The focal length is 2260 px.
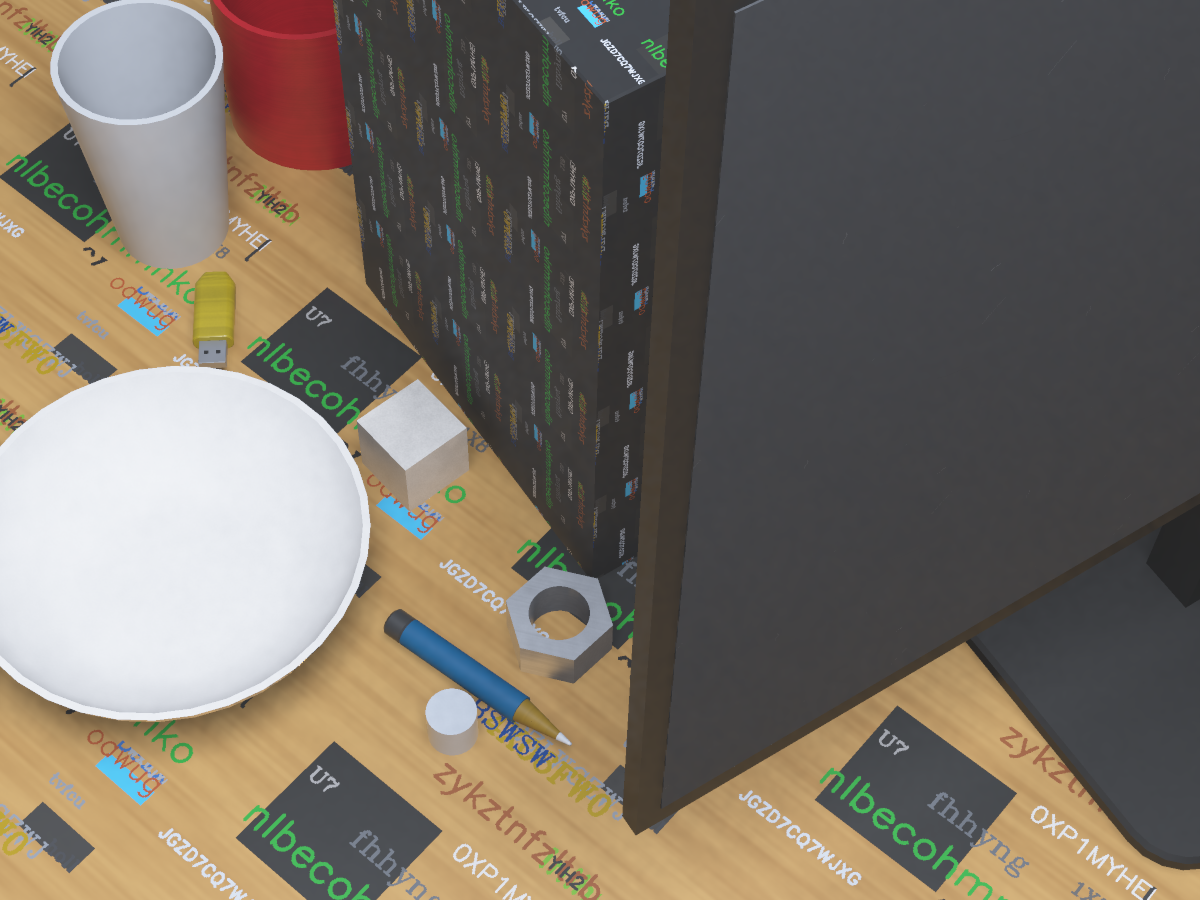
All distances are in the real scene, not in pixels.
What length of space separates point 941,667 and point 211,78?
387 mm

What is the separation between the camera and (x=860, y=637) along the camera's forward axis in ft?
2.311

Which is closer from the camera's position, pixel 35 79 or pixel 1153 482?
pixel 1153 482

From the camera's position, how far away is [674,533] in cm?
57.3

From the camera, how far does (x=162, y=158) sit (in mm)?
948

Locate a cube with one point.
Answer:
[413,445]

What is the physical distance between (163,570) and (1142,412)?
1.392 ft

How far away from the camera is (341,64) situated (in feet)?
2.941

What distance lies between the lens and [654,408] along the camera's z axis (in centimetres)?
52.8

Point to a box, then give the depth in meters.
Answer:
(520, 229), 0.808 meters

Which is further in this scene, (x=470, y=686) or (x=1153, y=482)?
(x=470, y=686)

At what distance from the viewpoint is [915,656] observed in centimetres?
74.7

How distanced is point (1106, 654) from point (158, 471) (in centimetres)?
40.0

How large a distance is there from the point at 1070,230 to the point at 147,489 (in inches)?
19.56

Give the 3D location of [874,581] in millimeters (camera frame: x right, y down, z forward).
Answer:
(82, 39, 675)

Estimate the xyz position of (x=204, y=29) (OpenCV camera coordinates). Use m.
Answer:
(-0.167, -0.178, 0.956)

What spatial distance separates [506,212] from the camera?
812 millimetres

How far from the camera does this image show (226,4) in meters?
1.036

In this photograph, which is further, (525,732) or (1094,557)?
(525,732)
